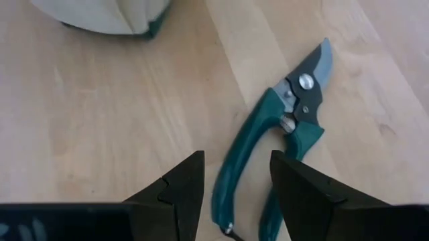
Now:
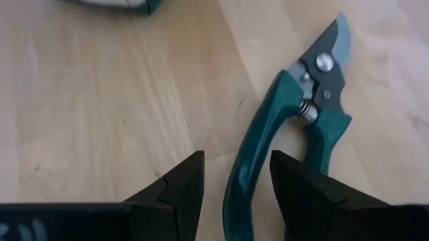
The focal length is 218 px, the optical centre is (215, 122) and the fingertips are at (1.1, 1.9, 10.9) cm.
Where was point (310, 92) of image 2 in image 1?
[291, 106]
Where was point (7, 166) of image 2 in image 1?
[46, 174]
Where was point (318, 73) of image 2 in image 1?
[300, 91]
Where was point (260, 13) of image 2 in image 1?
[251, 34]
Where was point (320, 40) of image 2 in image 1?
[303, 63]
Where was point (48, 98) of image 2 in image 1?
[74, 115]
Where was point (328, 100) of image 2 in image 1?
[306, 114]
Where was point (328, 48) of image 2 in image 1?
[310, 69]
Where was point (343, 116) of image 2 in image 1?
[317, 128]
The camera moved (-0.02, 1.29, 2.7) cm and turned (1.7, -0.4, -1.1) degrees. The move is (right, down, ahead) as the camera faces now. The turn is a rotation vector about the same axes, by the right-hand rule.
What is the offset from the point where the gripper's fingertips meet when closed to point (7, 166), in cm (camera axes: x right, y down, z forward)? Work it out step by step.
Match in image 1: (46, 174)
Lens distortion: small
Corrected for the turn = (46, 174) rotated by (-1.7, 0.4, 1.1) degrees = (46, 177)
Disparity in x = 46 - 7 = 39 px
Pixels from centre = 46 - 215 = -169 px
Depth = (focal length * move right - pixels from centre * move ahead) / disparity = (218 * (-0.02) - (-169) * 2.7) / 39 = (-4.36 - (-456.3)) / 39 = 451.94 / 39 = 11.6 cm
Right of the camera = (x - centre x) * depth / focal length = (7 - 215) * 11.6 / 218 = -11.1 cm
Down from the camera = (y - centre y) * depth / focal length = (166 - 122) * 11.6 / 218 = 2.3 cm
From the fingertips = (right, down, depth) - fingertips = (-11.1, 2.3, 11.6) - (1.1, 1.9, 10.9) = (-12.2, 0.4, 0.7) cm
Is that point where the fingertips would close? no
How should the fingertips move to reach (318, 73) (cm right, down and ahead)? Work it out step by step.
Match in image 1: (300, 91)
Lens distortion: small
Corrected for the turn = (300, 91) rotated by (-1.7, 0.4, 1.1) degrees = (302, 99)
Disparity in y = 99 - 73 = 26 px
Pixels from centre = 99 - 122 = -23 px
Depth = (focal length * move down - pixels from centre * move ahead) / disparity = (218 * 1.29 - (-23) * 2.7) / 26 = (281.22 - (-62.1)) / 26 = 343.32 / 26 = 13.2 cm
Right of the camera = (x - centre x) * depth / focal length = (318 - 215) * 13.2 / 218 = 6.2 cm
Down from the camera = (y - centre y) * depth / focal length = (73 - 122) * 13.2 / 218 = -3.0 cm
From the fingertips = (right, down, depth) - fingertips = (6.2, -3.0, 13.2) - (1.1, 1.9, 10.9) = (5.1, -4.9, 2.3) cm
Is that point where the fingertips would close? no
